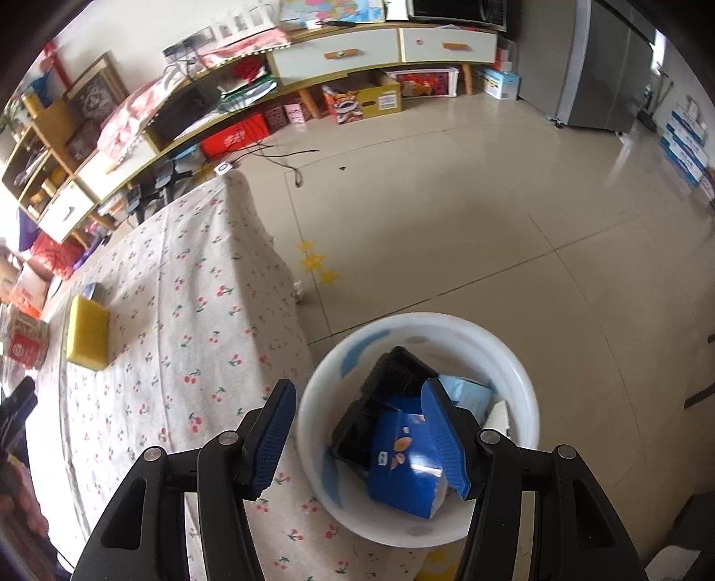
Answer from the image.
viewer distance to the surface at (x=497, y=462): 2.4 in
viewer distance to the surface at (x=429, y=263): 22.9 in
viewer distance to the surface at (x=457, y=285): 21.8 in
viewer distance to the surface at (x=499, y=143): 29.4 in
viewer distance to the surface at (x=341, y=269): 23.7 in
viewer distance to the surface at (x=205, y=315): 9.3 in
